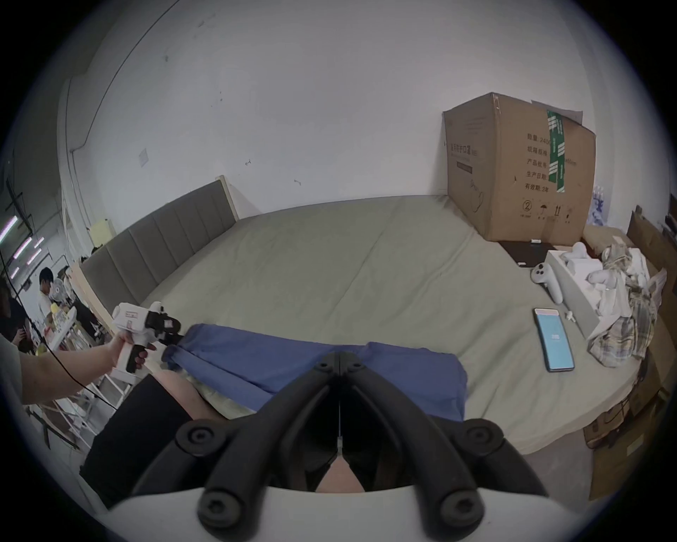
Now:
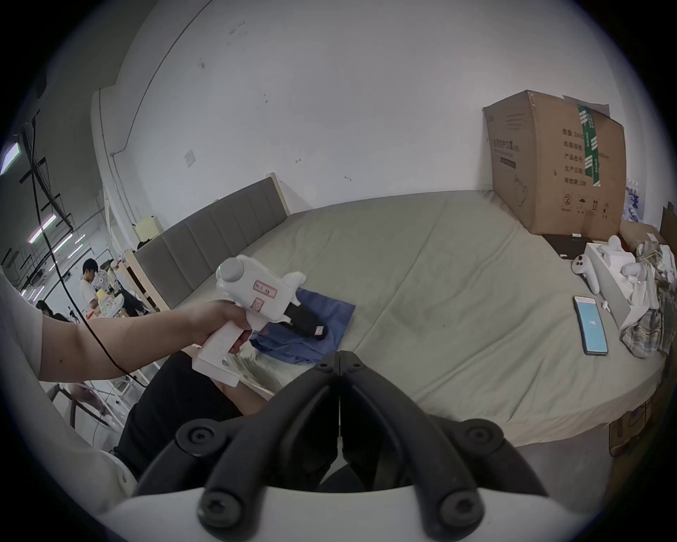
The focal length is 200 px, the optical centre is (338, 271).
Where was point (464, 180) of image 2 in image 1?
[418, 184]
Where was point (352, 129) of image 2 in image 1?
[304, 131]
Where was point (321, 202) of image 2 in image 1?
[270, 206]
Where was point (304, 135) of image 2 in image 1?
[255, 136]
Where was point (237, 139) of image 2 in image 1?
[189, 139]
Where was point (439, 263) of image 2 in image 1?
[384, 275]
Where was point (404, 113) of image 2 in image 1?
[359, 115]
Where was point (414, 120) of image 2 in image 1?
[369, 123]
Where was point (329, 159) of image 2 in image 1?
[279, 162]
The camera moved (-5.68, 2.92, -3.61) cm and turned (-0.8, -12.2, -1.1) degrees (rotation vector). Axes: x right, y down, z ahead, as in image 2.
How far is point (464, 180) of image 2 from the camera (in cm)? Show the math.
Same point in image 1: (418, 184)
Lens distortion: too large to triangulate
Depth ≈ 95.8 cm
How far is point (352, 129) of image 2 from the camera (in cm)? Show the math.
Same point in image 1: (304, 131)
Lens distortion: too large to triangulate
Depth ≈ 104.0 cm
